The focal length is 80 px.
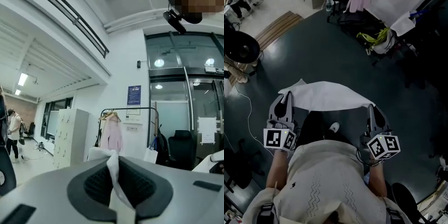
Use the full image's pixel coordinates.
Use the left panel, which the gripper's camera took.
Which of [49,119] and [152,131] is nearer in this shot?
[152,131]

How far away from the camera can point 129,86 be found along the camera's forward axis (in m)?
1.95

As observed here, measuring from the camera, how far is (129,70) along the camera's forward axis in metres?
2.04

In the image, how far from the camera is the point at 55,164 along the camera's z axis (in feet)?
6.62

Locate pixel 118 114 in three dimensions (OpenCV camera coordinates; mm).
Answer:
(144, 57, 1904)

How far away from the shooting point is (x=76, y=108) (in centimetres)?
198.6

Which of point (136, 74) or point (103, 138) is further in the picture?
point (136, 74)

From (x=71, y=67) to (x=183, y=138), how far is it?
9.999 ft

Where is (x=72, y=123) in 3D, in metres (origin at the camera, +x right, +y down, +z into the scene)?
(-0.961, 0.275, 1.954)

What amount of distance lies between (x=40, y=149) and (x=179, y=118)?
5.31 m

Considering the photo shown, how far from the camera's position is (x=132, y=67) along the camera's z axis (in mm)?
2033

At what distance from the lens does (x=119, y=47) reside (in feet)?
8.03

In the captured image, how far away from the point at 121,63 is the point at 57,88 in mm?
2882

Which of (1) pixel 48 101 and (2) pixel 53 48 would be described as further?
(1) pixel 48 101

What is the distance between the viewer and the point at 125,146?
1687 millimetres

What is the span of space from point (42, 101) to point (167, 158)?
6.81 m

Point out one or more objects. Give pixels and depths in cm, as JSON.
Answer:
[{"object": "clothes rack", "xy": [126, 108], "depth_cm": 178.0}, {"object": "pink garment", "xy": [111, 133], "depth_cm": 133.9}]

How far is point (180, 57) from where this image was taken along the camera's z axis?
181.5 cm
